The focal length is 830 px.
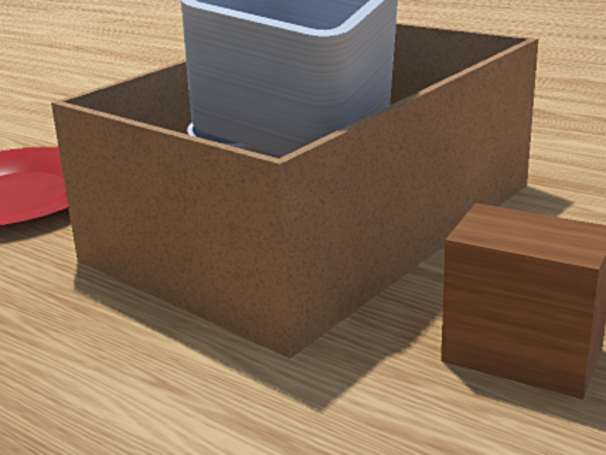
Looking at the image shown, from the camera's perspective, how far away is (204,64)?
1.697 feet

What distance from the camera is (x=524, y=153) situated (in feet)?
2.19

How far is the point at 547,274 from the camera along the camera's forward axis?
1.387 feet

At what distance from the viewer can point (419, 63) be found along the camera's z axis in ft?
2.30

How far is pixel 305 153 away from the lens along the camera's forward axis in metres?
0.44

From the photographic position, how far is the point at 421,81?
70.7 centimetres

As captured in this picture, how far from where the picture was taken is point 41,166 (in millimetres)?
750

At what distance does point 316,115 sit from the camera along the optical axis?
0.50 meters

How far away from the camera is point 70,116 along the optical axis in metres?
0.54
